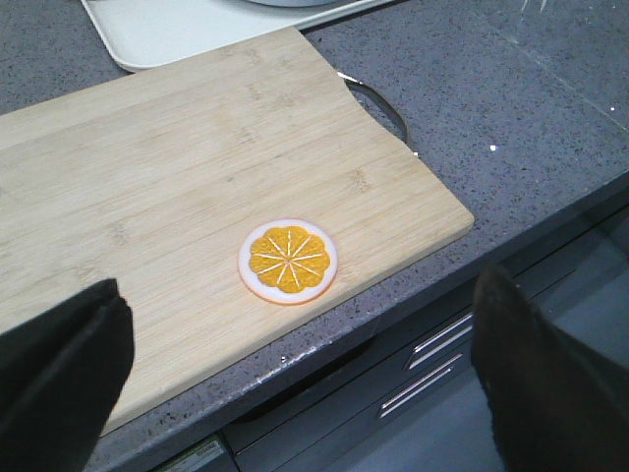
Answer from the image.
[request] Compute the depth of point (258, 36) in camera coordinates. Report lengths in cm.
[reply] 41.1cm
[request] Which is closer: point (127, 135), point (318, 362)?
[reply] point (318, 362)
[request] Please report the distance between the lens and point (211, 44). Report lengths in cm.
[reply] 42.5cm
